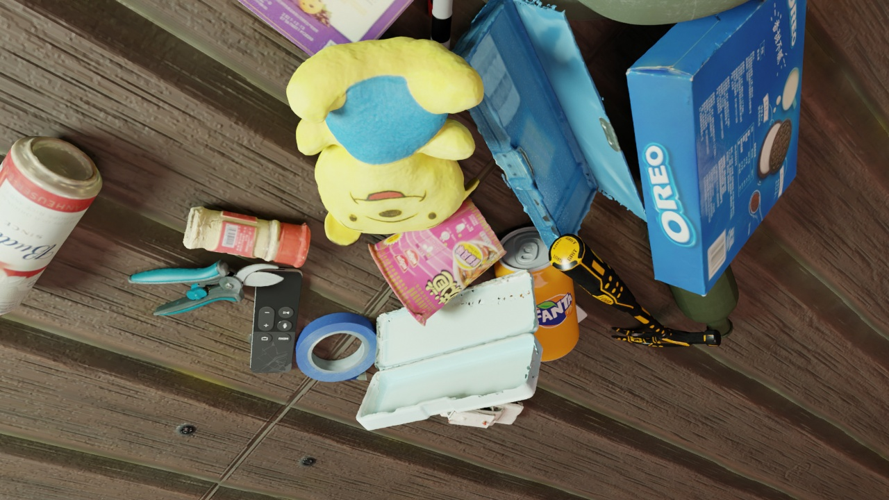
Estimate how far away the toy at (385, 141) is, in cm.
52.5
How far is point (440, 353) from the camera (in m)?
0.608
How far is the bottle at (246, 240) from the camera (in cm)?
58.9
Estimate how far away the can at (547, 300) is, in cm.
69.4
